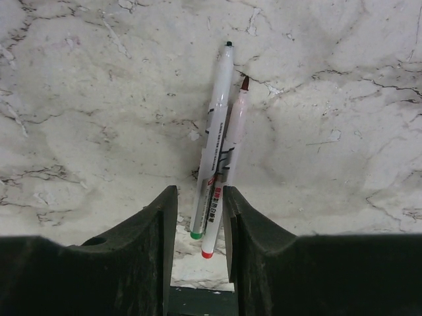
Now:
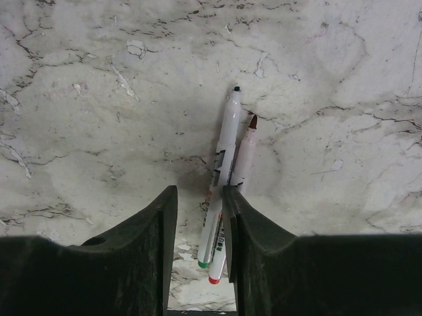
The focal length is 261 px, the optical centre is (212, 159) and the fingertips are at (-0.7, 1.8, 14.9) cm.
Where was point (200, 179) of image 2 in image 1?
[192, 144]
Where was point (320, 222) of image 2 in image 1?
[317, 198]
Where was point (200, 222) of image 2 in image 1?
[193, 192]
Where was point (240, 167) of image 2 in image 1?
[232, 132]
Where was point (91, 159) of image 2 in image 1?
[84, 119]
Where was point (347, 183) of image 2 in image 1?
[346, 157]
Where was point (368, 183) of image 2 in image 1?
[368, 158]
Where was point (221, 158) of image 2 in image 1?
[210, 118]
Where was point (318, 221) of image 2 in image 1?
[315, 197]
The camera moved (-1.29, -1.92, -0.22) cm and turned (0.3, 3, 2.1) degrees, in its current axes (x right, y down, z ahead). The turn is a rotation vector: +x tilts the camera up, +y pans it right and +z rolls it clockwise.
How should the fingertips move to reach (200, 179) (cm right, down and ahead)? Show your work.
Same point in image 1: (192, 144)
Lens distortion: small
Corrected for the turn = (192, 144) rotated by (-0.3, -3, -2.1) degrees = (178, 146)
Parallax in y = 146 − 179 = -33 px
Pixels from centre = 146 − 159 = -13 px
Depth = (focal length × move down − pixels from centre × move ahead) ÷ parallax = (261 × (-1.92) − (-13) × (-0.22)) ÷ (-33) = (-501.12 − 2.86) ÷ (-33) = -503.98 ÷ (-33) = 15.3 cm
Right of the camera = (x − centre x) × depth ÷ focal length = (200 − 212) × 15.3 ÷ 261 = -0.7 cm
Down from the camera = (y − centre y) × depth ÷ focal length = (179 − 159) × 15.3 ÷ 261 = 1.2 cm
Offset = (right, down, depth) − fingertips = (-0.7, 1.2, 15.3) − (-0.7, 1.8, 14.9) = (0.0, -0.6, 0.4) cm
Would the fingertips close on that exact spot? maybe
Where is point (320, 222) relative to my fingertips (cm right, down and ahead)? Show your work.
Same point in image 1: (317, 198)
Lens distortion: small
Corrected for the turn = (317, 198) rotated by (-0.3, -3, -2.1) degrees = (303, 195)
Parallax in y = 195 − 222 = -27 px
Pixels from centre = 195 − 159 = 36 px
Depth = (focal length × move down − pixels from centre × move ahead) ÷ parallax = (261 × (-1.92) − 36 × (-0.22)) ÷ (-27) = (-501.12 − (-7.92)) ÷ (-27) = -493.2 ÷ (-27) = 18.3 cm
Right of the camera ≈ 7.7 cm
Down from the camera ≈ 4.5 cm
Offset = (right, down, depth) − fingertips = (7.7, 4.5, 18.3) − (-0.7, 1.8, 14.9) = (8.4, 2.7, 3.4) cm
Would the fingertips close on that exact spot? no
